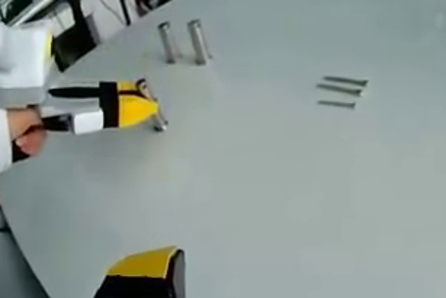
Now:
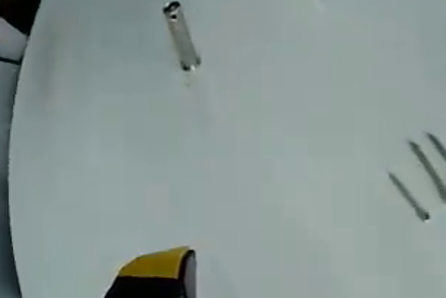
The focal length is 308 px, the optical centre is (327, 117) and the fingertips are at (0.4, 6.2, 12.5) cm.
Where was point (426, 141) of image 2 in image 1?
[328, 80]
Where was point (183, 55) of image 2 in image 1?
[155, 121]
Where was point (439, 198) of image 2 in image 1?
[353, 95]
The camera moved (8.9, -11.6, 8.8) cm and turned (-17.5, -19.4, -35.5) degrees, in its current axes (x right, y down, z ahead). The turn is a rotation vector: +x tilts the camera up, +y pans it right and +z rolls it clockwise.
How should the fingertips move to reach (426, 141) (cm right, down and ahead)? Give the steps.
Same point in image 1: (328, 80)
Lens distortion: small
With the camera's turn undone = (328, 80) rotated by (17.5, 19.4, 35.5) degrees = (493, 21)
Parallax in y = 21 − 141 = -120 px
Pixels from centre = 21 − 117 = -96 px
Depth = (focal length × move down − pixels from centre × move ahead) / parallax = (308 × (-11.6) − (-96) × 8.8) / (-120) = (-3572.8 − (-844.8)) / (-120) = -2728 / (-120) = 22.7 cm
Right of the camera ≈ 7.6 cm
Down from the camera ≈ 1.8 cm
Offset = (right, down, depth) − fingertips = (7.6, 1.8, 22.7) − (0.4, 6.2, 12.5) = (7.2, -4.4, 10.2) cm
Between the fingers? no
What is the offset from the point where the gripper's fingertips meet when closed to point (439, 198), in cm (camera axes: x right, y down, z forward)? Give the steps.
Same point in image 1: (353, 95)
Lens distortion: large, but it mostly cancels out here
With the camera's turn undone = (353, 95) rotated by (17.5, 19.4, 35.5) degrees = (506, 52)
Parallax in y = 52 − 198 = -146 px
Pixels from centre = 52 − 117 = -65 px
Depth = (focal length × move down − pixels from centre × move ahead) / parallax = (308 × (-11.6) − (-65) × 8.8) / (-146) = (-3572.8 − (-572)) / (-146) = -3000.8 / (-146) = 20.6 cm
Right of the camera ≈ 8.1 cm
Down from the camera ≈ 5.8 cm
Offset = (right, down, depth) − fingertips = (8.1, 5.8, 20.6) − (0.4, 6.2, 12.5) = (7.7, -0.4, 8.1) cm
Between the fingers? no
